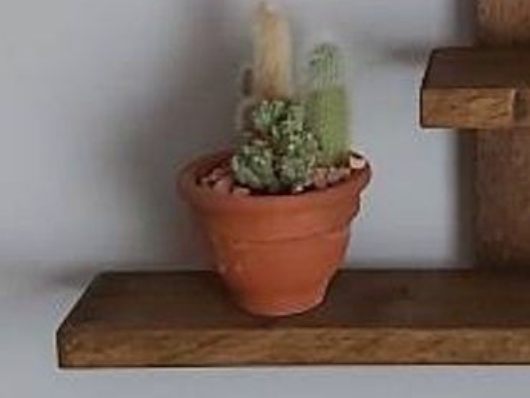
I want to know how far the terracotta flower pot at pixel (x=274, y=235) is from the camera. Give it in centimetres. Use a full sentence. From where the picture was taken, the terracotta flower pot at pixel (x=274, y=235) is about 171.9 cm away.
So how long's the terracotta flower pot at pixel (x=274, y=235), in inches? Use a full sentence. The length of the terracotta flower pot at pixel (x=274, y=235) is about 3.9 in.
